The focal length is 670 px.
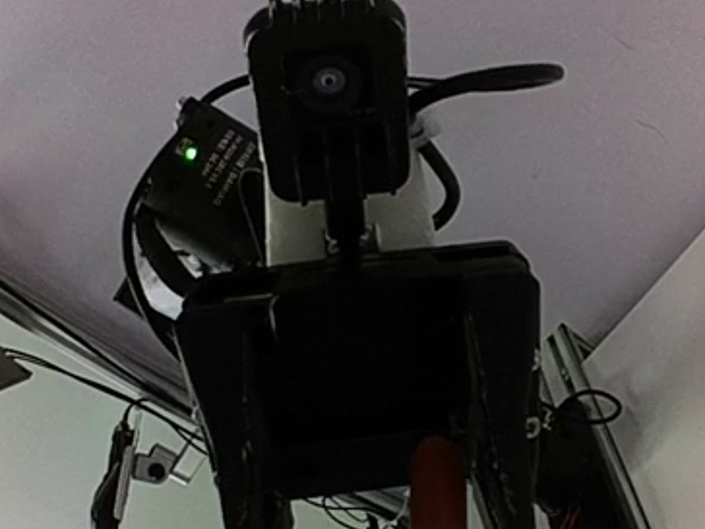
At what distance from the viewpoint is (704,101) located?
580 millimetres

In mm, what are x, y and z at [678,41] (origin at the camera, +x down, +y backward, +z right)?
(-221, -561, 302)

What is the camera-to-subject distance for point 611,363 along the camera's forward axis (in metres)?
0.629

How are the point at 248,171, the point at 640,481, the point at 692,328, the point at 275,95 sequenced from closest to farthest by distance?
the point at 275,95, the point at 248,171, the point at 640,481, the point at 692,328

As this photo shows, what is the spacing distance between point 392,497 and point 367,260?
2.184ft

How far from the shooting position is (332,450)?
0.618 ft

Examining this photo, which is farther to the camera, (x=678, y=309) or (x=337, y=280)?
(x=678, y=309)

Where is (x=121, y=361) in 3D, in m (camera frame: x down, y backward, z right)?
(0.104, -0.723, -0.264)

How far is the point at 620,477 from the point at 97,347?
56.1 centimetres

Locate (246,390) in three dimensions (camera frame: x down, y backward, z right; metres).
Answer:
(0.034, -0.180, -0.029)

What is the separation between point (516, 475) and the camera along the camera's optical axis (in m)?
0.156

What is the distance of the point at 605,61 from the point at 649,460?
366 millimetres

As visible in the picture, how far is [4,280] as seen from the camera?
70.9 centimetres

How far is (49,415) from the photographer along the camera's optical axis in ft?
3.673

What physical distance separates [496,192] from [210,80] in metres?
0.297

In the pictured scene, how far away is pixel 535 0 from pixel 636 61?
112mm

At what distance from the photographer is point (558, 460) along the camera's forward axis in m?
0.537

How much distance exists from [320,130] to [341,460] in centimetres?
9.4

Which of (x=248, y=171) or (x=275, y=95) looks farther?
(x=248, y=171)

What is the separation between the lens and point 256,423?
18.2cm

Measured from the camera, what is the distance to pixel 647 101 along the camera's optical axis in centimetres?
58.8

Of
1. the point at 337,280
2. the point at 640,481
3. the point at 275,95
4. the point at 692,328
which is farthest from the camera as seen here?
the point at 692,328

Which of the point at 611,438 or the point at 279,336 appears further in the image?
the point at 611,438
